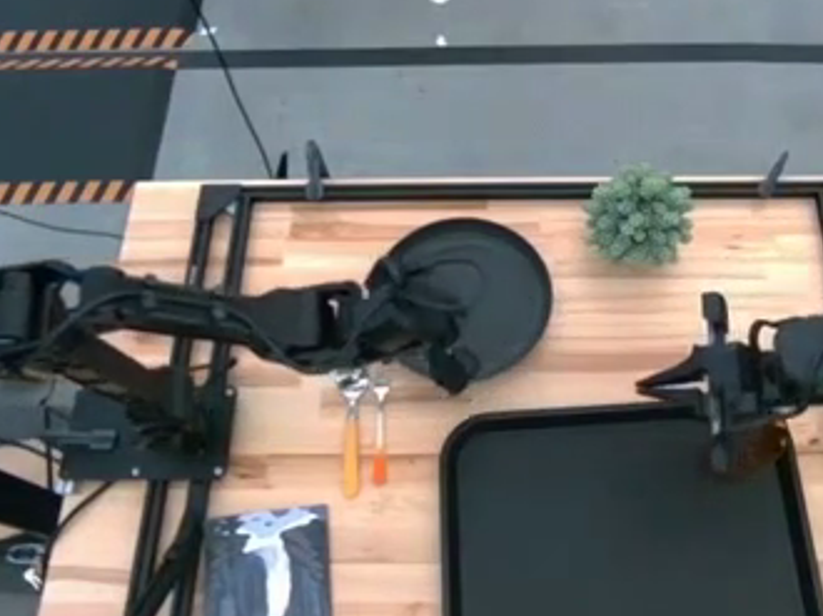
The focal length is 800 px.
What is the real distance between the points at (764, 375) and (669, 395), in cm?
9.9
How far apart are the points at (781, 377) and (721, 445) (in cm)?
8.7
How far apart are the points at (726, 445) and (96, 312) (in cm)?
58.3
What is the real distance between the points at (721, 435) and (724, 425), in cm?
2.8
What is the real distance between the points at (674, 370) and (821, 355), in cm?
17.0
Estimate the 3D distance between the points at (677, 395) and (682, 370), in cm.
2.6
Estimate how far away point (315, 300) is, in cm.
80.2
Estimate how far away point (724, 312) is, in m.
0.81
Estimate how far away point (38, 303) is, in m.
0.69
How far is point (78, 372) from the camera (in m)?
0.78
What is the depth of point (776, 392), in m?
0.77
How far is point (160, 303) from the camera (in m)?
0.71
